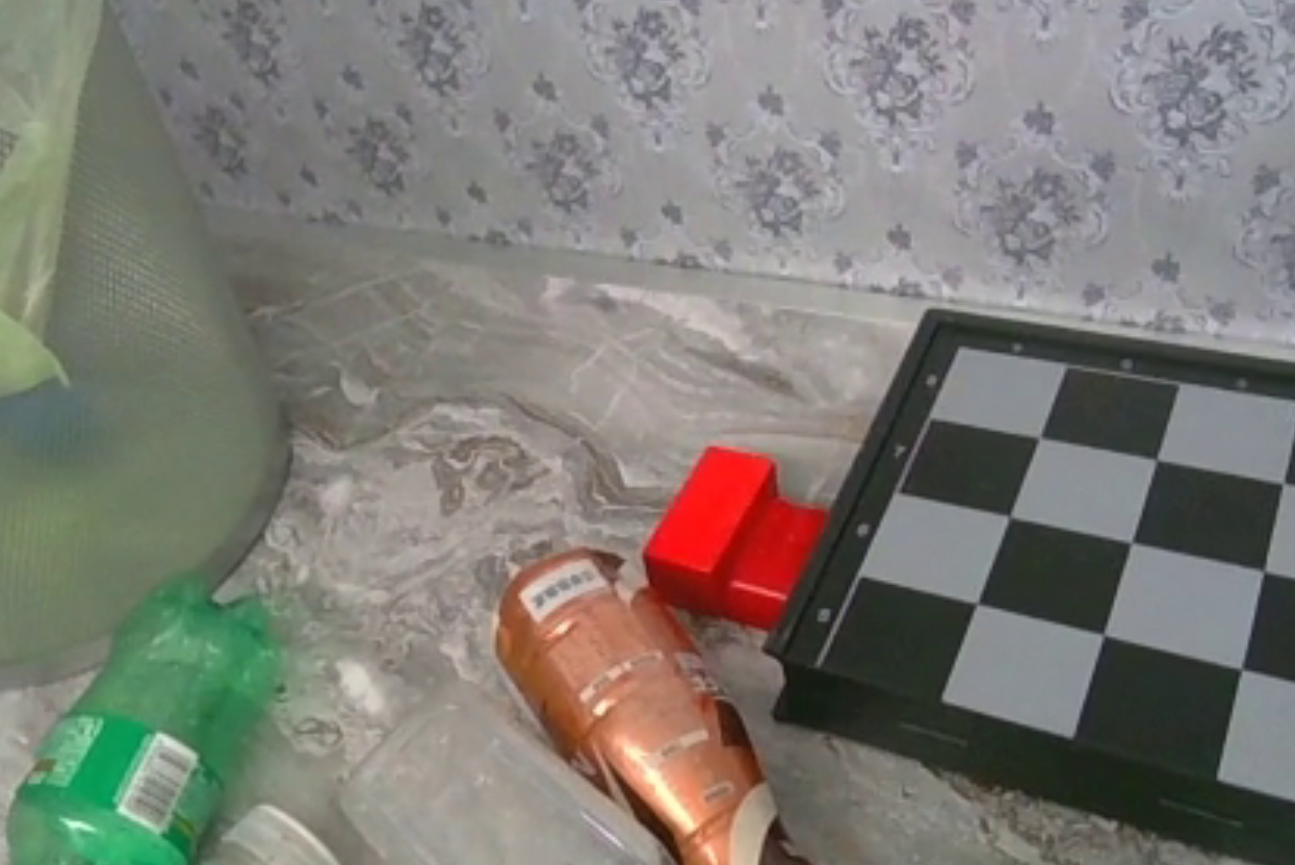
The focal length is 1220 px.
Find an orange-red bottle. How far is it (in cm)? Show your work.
Location: (600, 657)
Opposite edges: (636, 814), (746, 737)
Apparent span = √((746 - 636)² + (814 - 737)²) = 134 px
Real span ≈ 4.2 cm
Depth = focal length · real span / apparent span = 1220 · 4.2 / 134 = 38.2 cm
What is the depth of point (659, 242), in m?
0.63
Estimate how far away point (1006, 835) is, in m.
0.39
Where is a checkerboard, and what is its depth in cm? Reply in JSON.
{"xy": [1237, 604], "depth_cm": 37.9}
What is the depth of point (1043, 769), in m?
0.38
